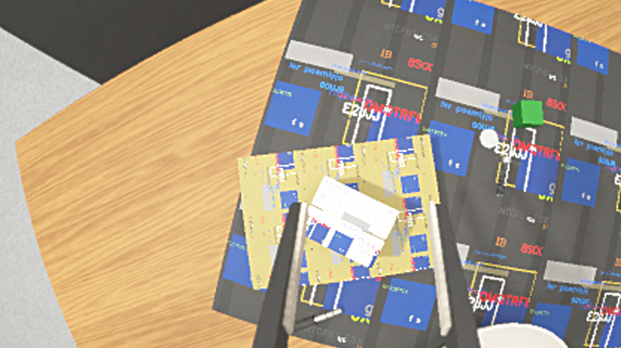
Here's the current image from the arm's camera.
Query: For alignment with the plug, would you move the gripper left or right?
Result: left
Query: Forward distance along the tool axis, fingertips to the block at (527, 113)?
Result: approximately 23.7 cm
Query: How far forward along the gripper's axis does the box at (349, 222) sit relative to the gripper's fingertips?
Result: approximately 10.1 cm
